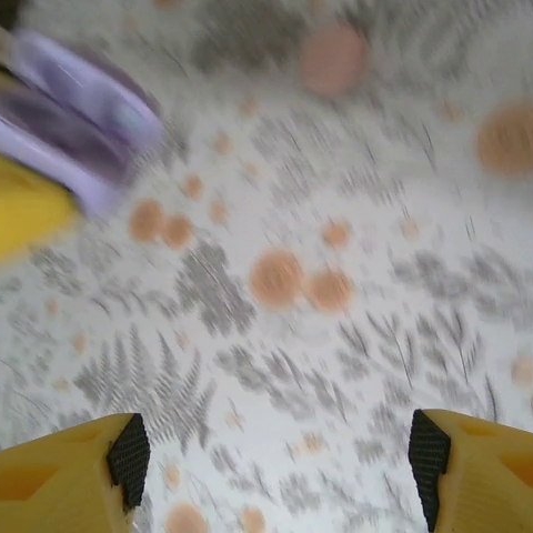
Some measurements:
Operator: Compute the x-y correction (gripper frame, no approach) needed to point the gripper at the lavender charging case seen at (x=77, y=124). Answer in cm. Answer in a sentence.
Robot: The in-plane displacement from the gripper axis to the lavender charging case seen at (x=77, y=124) amounts to 6 cm to the left and 5 cm up.
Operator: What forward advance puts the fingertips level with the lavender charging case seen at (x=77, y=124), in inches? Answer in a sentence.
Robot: The gripper's remaining advance to be level with the lavender charging case seen at (x=77, y=124) is 3 in.
